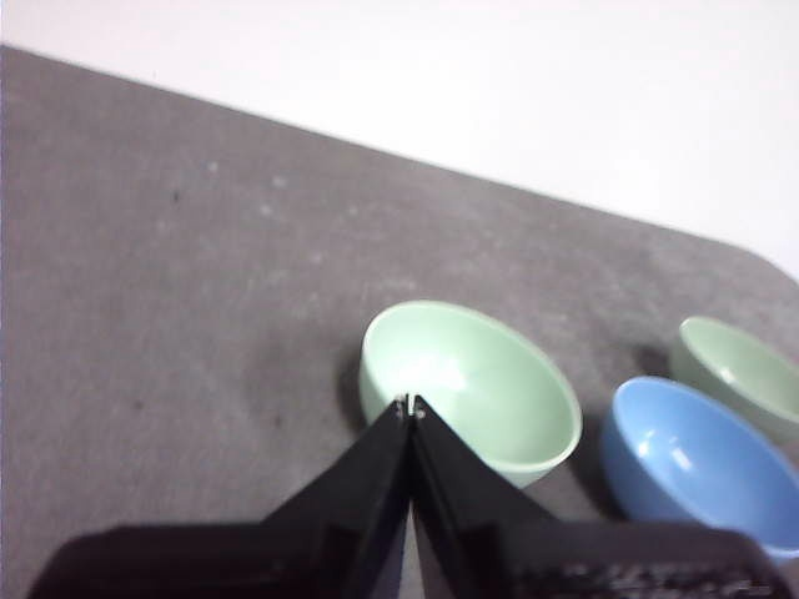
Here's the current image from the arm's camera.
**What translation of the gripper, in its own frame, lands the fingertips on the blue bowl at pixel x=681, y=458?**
7.9 inches to the right, then 7.2 inches down, then 9.3 inches forward

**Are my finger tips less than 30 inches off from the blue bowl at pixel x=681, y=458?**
yes

